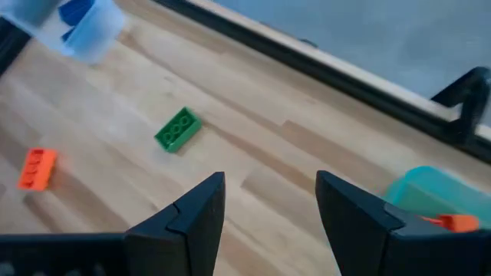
In a horizontally flipped copy of this photo, which side of the orange block at pixel (x=41, y=156) would the green block at pixel (x=182, y=126) be on: right or left?
Options: left | right
left
If the image is cropped to the columns between its left edge and the green block at pixel (x=182, y=126)'s center, is the orange block at pixel (x=41, y=156)'s center inside the crop?
Options: yes | no
yes
